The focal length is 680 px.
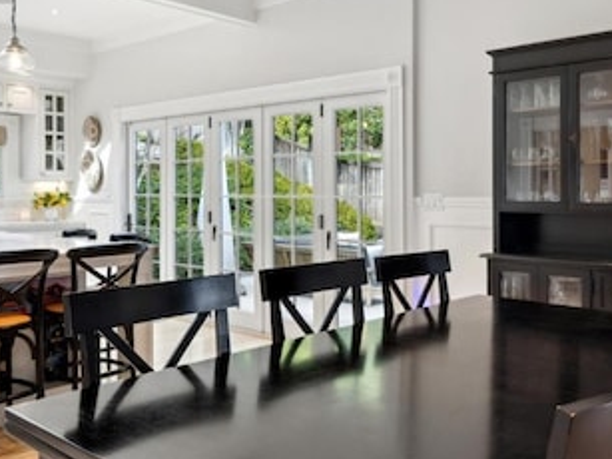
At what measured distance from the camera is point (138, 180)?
716cm

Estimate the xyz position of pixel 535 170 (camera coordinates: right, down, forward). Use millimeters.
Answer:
(1263, -327, 3713)

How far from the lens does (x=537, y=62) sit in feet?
11.8

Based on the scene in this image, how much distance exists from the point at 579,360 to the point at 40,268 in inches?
102

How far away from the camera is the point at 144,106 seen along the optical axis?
6.84m

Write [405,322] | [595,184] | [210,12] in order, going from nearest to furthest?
1. [405,322]
2. [595,184]
3. [210,12]

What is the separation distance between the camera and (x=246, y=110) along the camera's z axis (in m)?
5.87

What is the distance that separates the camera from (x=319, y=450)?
3.96 ft

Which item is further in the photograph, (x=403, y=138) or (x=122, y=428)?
(x=403, y=138)

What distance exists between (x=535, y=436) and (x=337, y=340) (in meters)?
0.86

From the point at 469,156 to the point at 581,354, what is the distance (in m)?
2.60

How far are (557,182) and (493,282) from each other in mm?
646

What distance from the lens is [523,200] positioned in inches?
147

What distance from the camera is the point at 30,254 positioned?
3.25 m

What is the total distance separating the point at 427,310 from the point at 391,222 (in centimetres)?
225

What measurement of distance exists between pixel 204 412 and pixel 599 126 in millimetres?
2815

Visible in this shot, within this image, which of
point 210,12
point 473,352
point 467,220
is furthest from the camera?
point 210,12

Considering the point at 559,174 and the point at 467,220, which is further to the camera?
the point at 467,220

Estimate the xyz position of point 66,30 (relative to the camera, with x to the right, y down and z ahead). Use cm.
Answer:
(-250, -208, 709)

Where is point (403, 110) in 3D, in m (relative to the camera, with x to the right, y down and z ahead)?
(0.67, -0.81, 4.60)

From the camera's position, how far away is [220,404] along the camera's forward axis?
57.5 inches

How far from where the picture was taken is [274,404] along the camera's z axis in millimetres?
1458

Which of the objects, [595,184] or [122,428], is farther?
[595,184]
